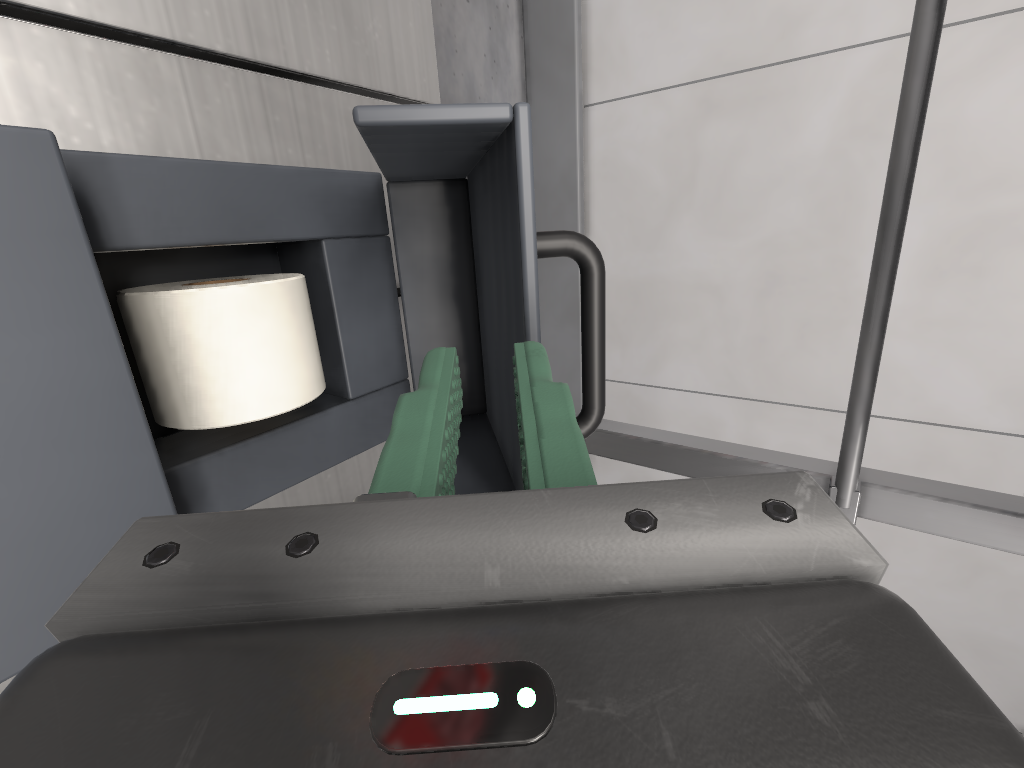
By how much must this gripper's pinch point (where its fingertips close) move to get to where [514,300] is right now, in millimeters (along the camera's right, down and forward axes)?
(10, -28, 24)

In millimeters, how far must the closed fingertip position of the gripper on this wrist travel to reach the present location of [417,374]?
169

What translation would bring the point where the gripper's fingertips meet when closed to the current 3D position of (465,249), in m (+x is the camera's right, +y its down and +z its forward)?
(-0.022, -0.082, 0.142)

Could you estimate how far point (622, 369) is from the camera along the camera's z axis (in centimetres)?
214.7

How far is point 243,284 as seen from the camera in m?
0.21

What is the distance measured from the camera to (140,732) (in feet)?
0.16

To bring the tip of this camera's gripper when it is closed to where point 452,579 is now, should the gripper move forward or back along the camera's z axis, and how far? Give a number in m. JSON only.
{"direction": "back", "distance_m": 0.100}

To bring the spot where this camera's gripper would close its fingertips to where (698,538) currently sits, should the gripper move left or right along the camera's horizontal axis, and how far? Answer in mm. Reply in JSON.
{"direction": "right", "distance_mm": 35}

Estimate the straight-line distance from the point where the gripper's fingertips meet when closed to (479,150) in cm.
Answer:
10.1

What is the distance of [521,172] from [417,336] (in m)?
0.18

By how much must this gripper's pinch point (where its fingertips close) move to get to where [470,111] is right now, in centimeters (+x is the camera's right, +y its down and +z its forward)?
(-0.4, -8.1, -1.5)

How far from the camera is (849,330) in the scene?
1.61 m

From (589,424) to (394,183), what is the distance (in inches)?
7.61

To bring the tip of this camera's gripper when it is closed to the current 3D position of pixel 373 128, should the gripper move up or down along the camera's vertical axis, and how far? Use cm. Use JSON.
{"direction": "up", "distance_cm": 7.5}

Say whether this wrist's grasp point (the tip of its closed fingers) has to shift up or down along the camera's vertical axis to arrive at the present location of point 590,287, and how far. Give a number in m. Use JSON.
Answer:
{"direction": "up", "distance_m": 0.033}

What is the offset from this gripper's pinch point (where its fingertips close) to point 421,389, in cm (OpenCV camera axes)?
(-1.7, 0.6, -3.0)

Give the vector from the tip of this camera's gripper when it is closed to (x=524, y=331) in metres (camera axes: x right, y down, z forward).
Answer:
(0.013, -0.015, 0.011)

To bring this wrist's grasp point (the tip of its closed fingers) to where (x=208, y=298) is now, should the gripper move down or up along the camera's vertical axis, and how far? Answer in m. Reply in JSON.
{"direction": "up", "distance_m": 0.031}

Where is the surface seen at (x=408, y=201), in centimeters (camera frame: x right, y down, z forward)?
(-6.4, -11.2, 29.1)

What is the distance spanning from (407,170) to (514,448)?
0.15 m
